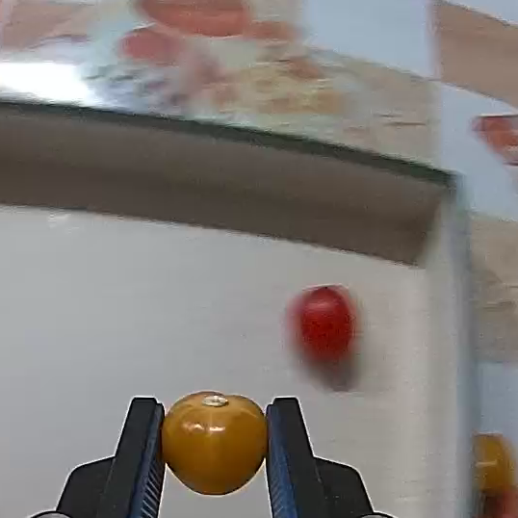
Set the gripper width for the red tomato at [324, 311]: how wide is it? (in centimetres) about 1.9 centimetres
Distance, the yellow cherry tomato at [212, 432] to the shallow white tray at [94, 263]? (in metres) about 0.102 metres
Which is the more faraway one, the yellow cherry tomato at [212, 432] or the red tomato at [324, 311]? the red tomato
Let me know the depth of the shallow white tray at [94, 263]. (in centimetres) about 19.9 centimetres
